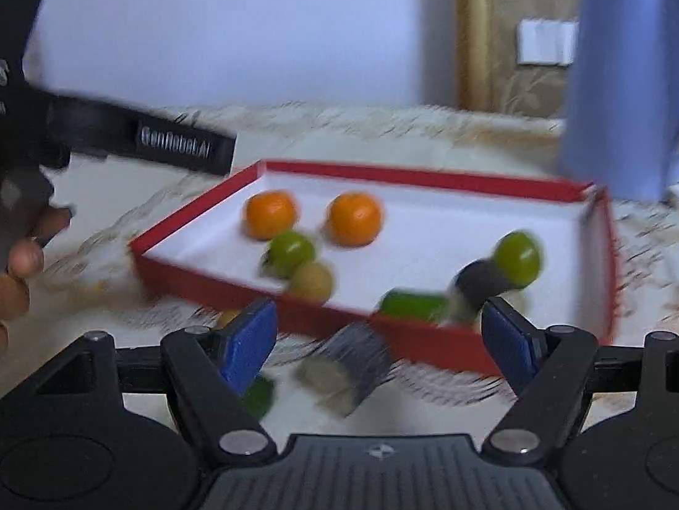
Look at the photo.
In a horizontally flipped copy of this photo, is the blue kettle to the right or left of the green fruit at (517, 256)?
left
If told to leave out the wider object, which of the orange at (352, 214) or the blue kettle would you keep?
the orange
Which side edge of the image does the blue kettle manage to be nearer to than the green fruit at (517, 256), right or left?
right
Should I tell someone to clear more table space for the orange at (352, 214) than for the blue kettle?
no
